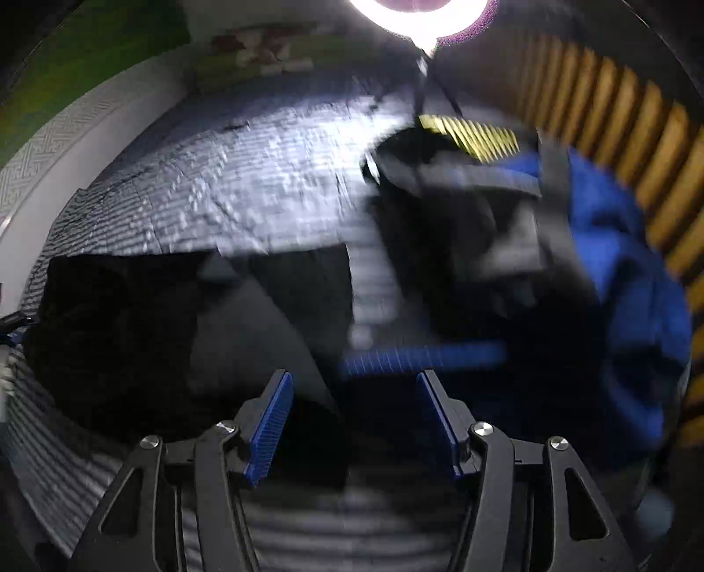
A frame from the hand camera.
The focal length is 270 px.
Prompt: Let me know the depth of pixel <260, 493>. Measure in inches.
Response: Estimated at 6.6 inches.

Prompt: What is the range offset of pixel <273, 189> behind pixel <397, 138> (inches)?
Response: Around 2.7 inches, I think.

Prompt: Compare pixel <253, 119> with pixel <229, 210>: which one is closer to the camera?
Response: Pixel <229, 210>, it seems.

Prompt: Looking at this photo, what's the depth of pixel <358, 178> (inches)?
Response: Approximately 13.4 inches.

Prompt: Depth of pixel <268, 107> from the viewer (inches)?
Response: It's roughly 21.0 inches from the lens.

